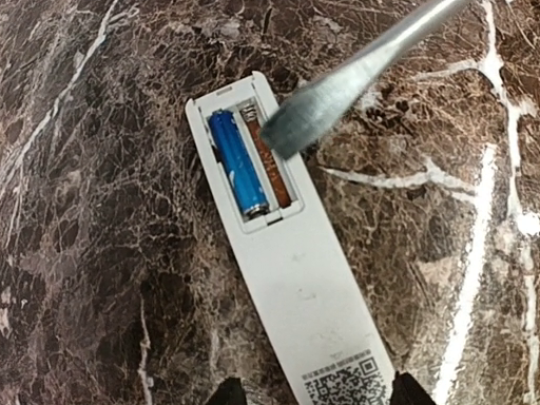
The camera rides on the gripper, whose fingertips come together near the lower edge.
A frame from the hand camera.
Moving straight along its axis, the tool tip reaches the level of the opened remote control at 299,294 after 33 millimetres.
